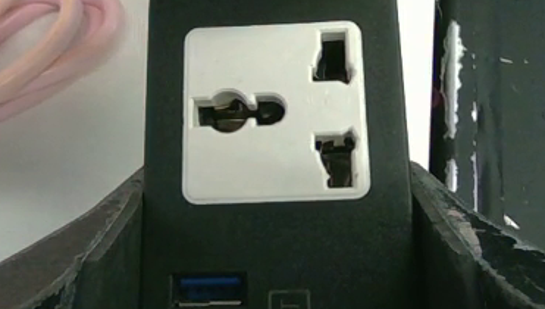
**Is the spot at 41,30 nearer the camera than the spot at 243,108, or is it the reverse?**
spot at 243,108

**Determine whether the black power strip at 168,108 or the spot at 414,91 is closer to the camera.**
black power strip at 168,108

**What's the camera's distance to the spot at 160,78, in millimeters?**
119

